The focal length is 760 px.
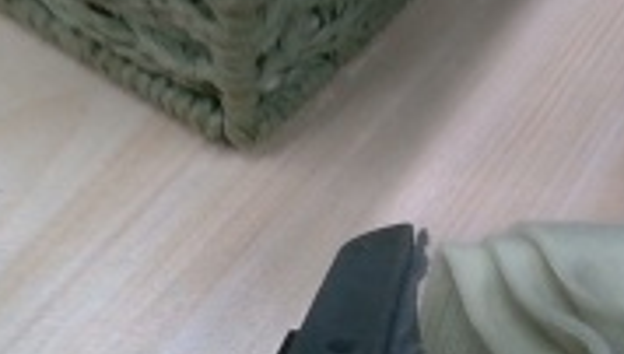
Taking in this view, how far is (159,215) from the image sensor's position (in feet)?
0.493

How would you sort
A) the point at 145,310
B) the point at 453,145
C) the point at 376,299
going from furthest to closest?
the point at 453,145 → the point at 145,310 → the point at 376,299

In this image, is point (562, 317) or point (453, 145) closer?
point (562, 317)

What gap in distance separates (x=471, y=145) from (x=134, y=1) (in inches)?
2.81

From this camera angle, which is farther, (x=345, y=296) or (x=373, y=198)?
(x=373, y=198)

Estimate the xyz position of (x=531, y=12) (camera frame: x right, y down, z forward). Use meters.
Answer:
(0.056, -0.042, 0.189)

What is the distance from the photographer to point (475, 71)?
0.578 feet

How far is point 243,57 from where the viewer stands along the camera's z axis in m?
0.137

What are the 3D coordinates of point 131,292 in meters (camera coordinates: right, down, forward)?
(-0.031, 0.021, 0.141)

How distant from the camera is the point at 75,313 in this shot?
0.139 meters

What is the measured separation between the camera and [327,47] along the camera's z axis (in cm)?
16.0

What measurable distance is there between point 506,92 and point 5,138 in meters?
0.103

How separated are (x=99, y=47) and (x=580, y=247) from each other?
0.107 metres

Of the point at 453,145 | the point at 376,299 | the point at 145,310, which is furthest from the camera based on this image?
the point at 453,145

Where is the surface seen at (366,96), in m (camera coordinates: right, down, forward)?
(0.013, -0.018, 0.170)

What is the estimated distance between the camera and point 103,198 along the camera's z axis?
15.2 cm

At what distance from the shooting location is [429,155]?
0.162 meters

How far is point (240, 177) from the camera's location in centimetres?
15.6

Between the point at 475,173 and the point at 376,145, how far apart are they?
2.2 centimetres

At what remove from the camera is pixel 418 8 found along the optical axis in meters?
0.187

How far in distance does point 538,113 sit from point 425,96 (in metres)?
0.026

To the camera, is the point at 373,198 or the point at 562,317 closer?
the point at 562,317
